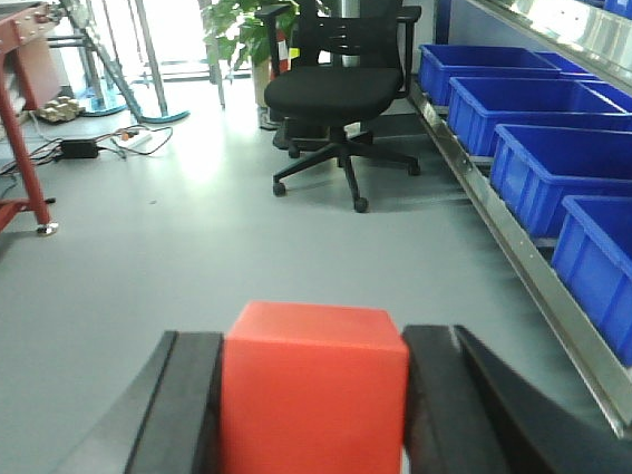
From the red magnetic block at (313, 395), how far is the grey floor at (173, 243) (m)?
2.0
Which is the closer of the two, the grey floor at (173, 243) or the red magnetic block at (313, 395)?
red magnetic block
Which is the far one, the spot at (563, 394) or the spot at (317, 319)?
spot at (563, 394)
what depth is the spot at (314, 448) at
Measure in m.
0.1
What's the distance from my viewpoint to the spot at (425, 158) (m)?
2.5
